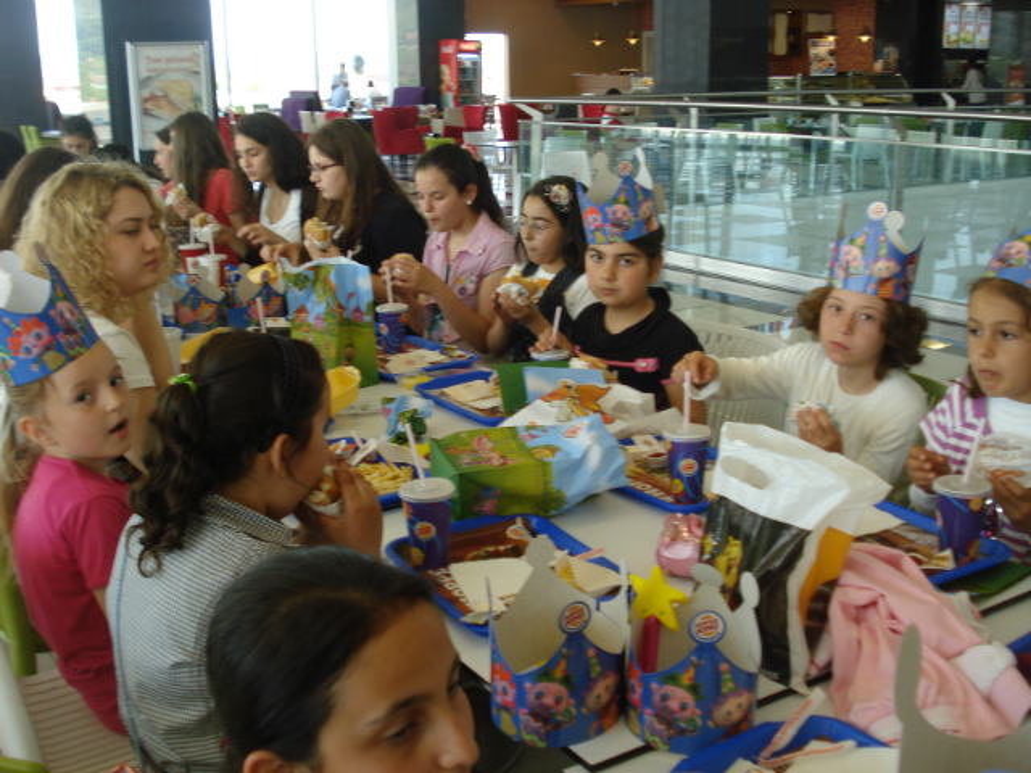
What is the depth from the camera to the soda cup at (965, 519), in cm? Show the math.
Opposite edges: (973, 478), (959, 565)
Actual size across the view ≈ 13.8 cm
Size in pixels = √((973 − 959)² + (565 − 478)²) = 88 px
Focal length ≈ 900 px
Distance from the camera = focal length × actual size / size in pixels = 900 × 13.8 / 88 = 141.1 cm
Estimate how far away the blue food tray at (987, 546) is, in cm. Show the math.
Opposite edges: (876, 505), (1012, 555)
Actual size across the view ≈ 22.9 cm
Size in pixels = √((1012 − 876)² + (555 − 505)²) = 145 px
Distance from the camera = focal length × actual size / size in pixels = 900 × 22.9 / 145 = 142.1 cm
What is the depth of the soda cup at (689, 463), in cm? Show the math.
Opposite edges: (690, 422), (689, 503)
Actual size across the view ≈ 14.5 cm
Size in pixels = √((690 − 689)² + (503 − 422)²) = 81 px
Distance from the camera = focal length × actual size / size in pixels = 900 × 14.5 / 81 = 161.1 cm
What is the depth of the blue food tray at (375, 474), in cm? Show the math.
Opposite edges: (343, 438), (400, 506)
Actual size across the view ≈ 16.9 cm
Size in pixels = √((400 − 343)² + (506 − 438)²) = 89 px
Distance from the camera = focal length × actual size / size in pixels = 900 × 16.9 / 89 = 170.9 cm
